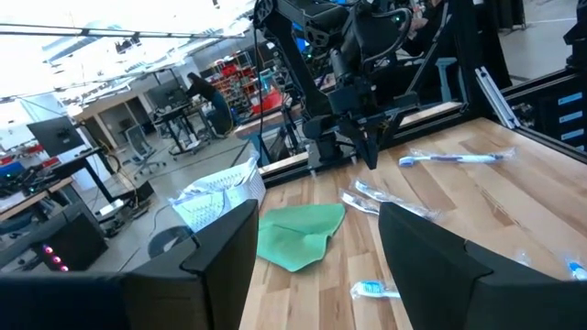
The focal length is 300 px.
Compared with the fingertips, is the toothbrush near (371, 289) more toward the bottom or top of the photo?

The toothbrush near (371, 289) is nearer the bottom of the photo than the fingertips.

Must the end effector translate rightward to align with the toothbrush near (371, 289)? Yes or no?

Yes

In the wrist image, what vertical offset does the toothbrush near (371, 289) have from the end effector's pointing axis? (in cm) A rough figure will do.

Jog 20 centimetres down.

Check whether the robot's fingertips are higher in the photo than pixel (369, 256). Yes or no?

Yes.

